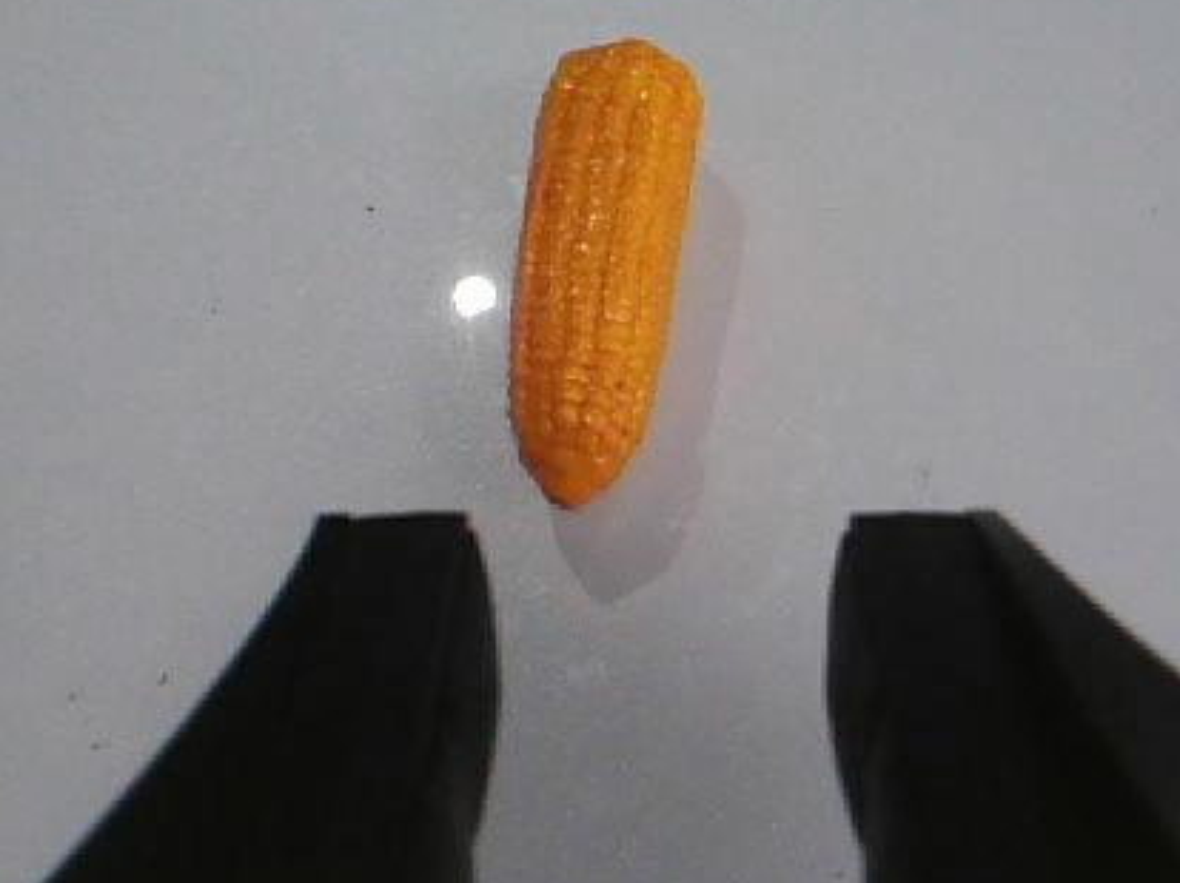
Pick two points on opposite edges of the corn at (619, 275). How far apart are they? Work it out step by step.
Real span ≈ 4.2 cm
Edge pixels: (520, 261), (675, 283)
Apparent span = √((675 − 520)² + (283 − 261)²) = 157 px
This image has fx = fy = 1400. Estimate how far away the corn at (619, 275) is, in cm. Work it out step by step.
Distance = focal length × real span / apparent span = 1400 × 4.2 / 157 = 37.5 cm
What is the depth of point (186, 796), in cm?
8.3
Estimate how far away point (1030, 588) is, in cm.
10.1
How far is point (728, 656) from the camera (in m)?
0.346
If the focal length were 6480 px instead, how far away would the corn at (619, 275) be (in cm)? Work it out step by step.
Distance = focal length × real span / apparent span = 6480 × 4.2 / 157 = 173.4 cm
